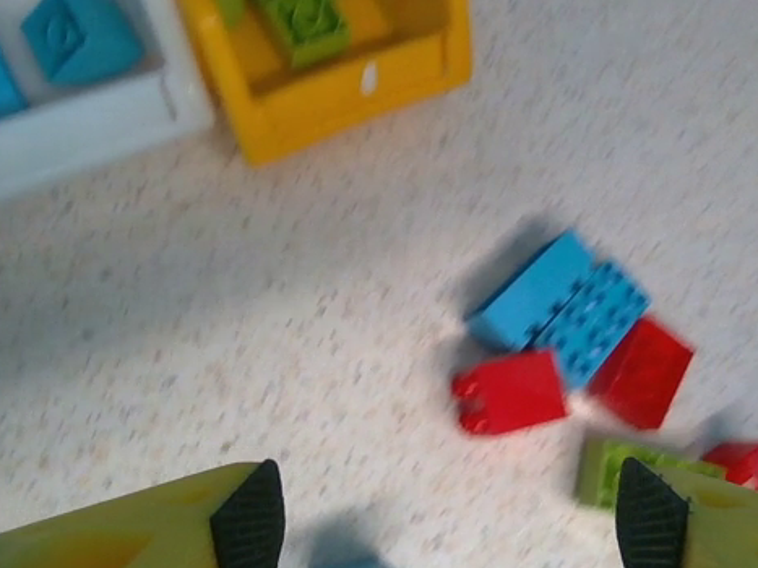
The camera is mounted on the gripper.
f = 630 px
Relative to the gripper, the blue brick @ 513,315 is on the right.
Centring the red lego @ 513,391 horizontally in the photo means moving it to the left.
